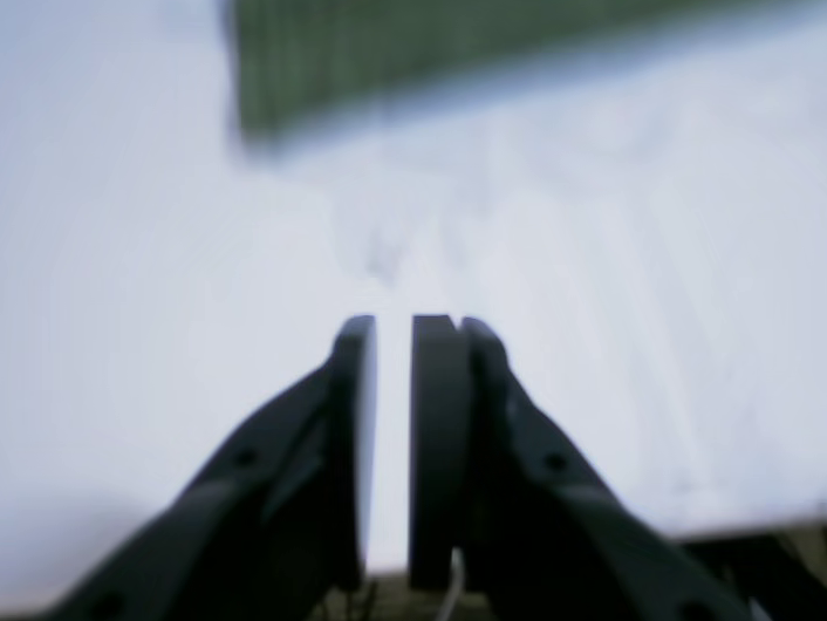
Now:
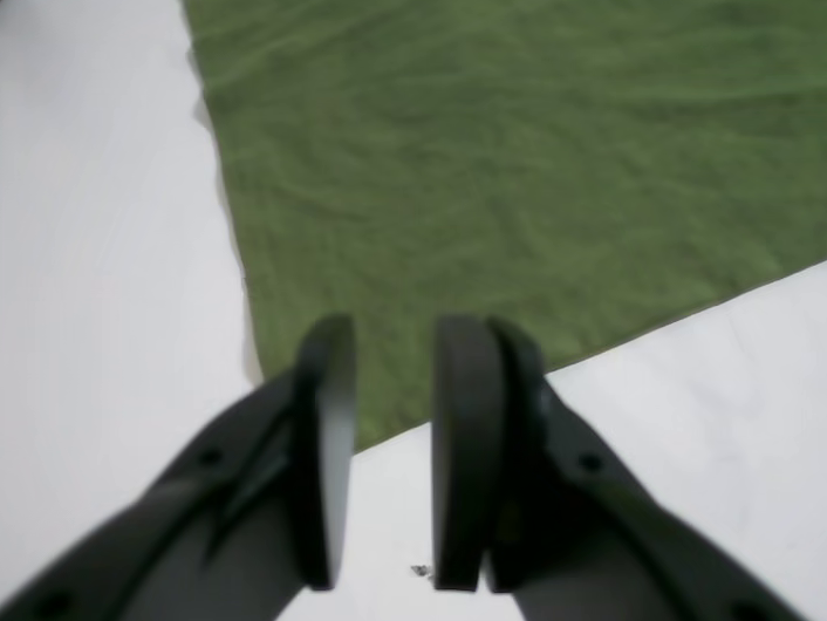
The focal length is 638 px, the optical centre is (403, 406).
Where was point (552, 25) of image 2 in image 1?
out of view
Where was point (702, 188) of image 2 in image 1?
out of view
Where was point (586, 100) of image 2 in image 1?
out of view
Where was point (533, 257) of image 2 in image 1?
out of view
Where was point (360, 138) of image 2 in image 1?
out of view
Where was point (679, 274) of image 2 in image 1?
out of view
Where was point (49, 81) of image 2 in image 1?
out of view
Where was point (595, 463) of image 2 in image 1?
on the gripper
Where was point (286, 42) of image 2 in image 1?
out of view
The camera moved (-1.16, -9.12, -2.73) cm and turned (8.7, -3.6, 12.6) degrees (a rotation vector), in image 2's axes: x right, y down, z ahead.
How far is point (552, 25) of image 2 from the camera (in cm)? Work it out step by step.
Same point in image 1: out of view, so can't triangulate
Depth by eye ≈ 32.2 cm
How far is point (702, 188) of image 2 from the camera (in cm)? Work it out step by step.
Same point in image 1: out of view, so can't triangulate
Depth by eye ≈ 26.5 cm
